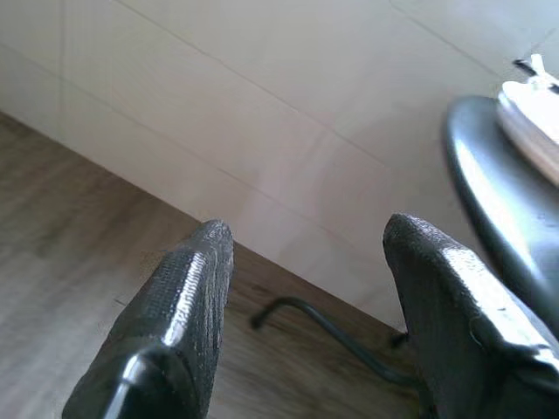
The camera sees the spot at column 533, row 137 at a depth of 36.1 centimeters.
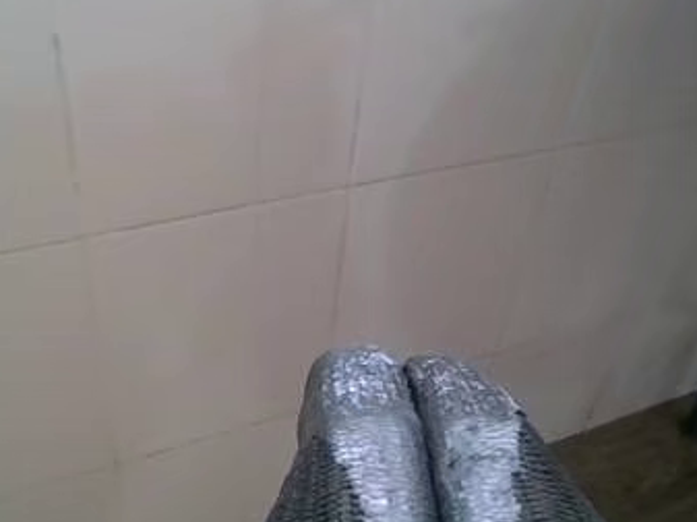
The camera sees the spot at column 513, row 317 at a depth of 82.2 centimeters.
